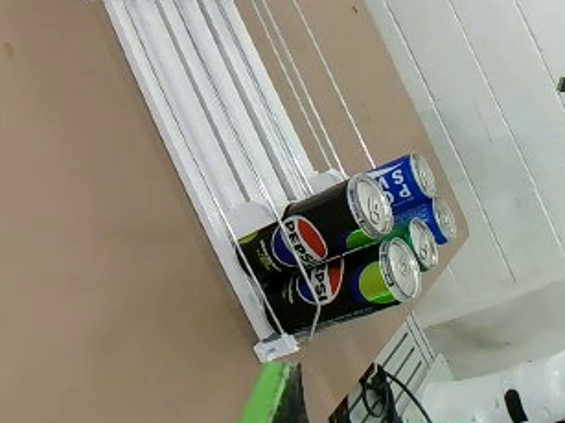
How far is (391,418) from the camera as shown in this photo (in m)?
0.985

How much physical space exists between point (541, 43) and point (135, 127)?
1668mm

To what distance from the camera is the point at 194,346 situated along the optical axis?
53.6 centimetres

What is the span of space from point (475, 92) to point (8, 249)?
5.999ft

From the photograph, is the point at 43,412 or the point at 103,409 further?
the point at 103,409

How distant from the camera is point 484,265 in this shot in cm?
213.9

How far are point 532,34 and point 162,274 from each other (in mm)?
1714

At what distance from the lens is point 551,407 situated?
0.959 meters

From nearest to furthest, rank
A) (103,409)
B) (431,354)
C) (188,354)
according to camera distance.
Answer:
(103,409) < (188,354) < (431,354)

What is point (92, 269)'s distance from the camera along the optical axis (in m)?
0.480

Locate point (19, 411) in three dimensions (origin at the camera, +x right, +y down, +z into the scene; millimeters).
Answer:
(-168, 126, 389)

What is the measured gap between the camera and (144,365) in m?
0.487

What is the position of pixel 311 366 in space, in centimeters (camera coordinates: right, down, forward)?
(2.7, 15.4, 65.1)

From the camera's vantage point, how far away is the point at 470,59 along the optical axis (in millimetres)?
2009

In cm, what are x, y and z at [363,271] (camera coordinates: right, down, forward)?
(6.6, 4.9, 54.6)

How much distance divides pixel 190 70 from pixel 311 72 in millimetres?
270

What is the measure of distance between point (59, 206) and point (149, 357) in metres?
0.130

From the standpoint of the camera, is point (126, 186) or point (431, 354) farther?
point (431, 354)

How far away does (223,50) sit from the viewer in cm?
71.0

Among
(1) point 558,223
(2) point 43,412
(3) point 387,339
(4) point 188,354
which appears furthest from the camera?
(1) point 558,223

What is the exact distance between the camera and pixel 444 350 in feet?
7.487

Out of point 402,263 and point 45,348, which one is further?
point 402,263

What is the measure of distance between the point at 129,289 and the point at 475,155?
1.747 meters
